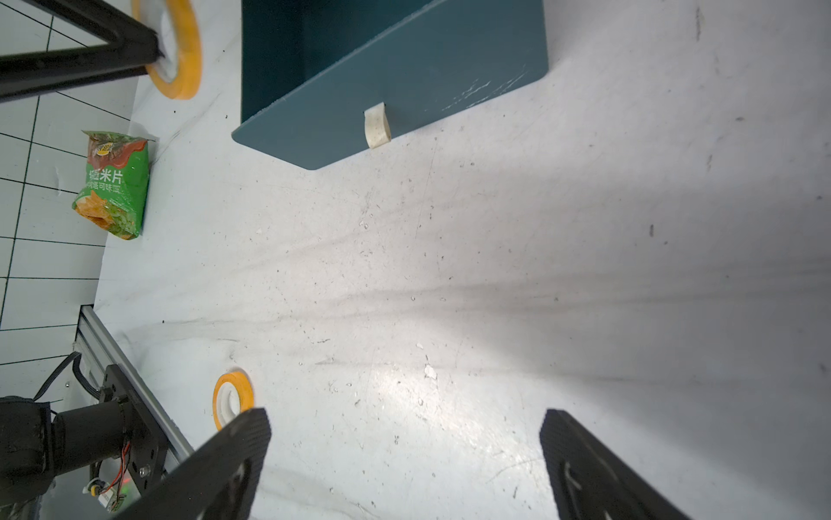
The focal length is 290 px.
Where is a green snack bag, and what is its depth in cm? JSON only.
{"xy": [108, 203], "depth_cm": 41.4}
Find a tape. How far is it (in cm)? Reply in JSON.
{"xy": [232, 391], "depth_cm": 27.6}
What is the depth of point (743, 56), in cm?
11.9
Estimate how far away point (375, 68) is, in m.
0.142
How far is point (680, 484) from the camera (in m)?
0.117
